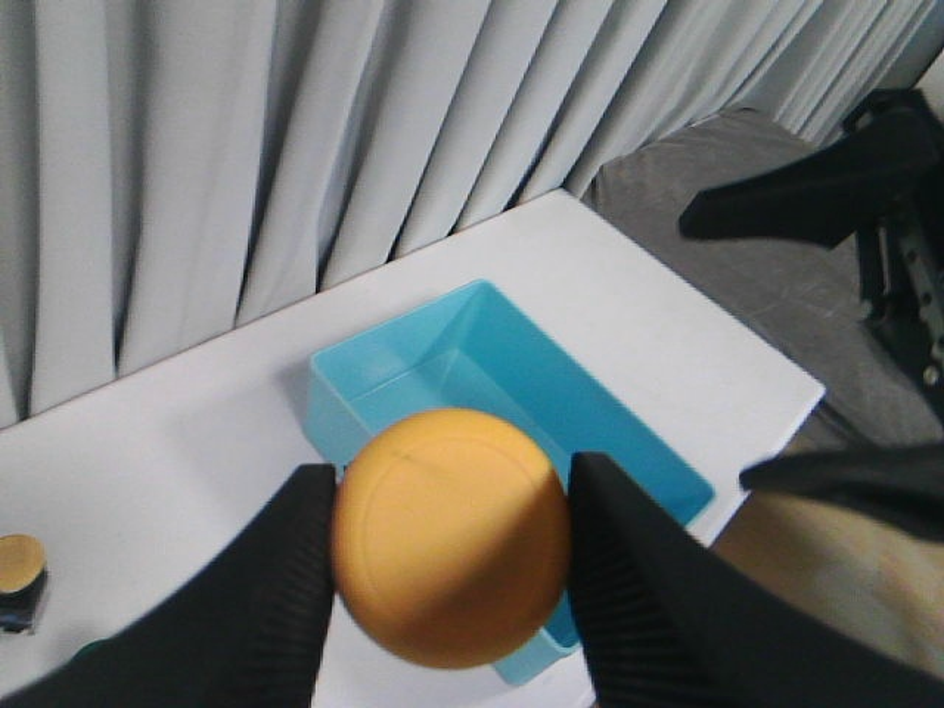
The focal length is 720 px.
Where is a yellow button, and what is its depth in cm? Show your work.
Location: (450, 539)
Edge pixels: (450, 409), (450, 667)
Size in pixels = 667 - 409 = 258 px
True size ≈ 3.7 cm
Distance from the camera = focal length × true size / size in pixels = 720 × 3.7 / 258 = 10.3 cm
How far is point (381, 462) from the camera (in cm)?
10.8
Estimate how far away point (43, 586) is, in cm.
51.2
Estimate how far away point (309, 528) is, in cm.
9.8
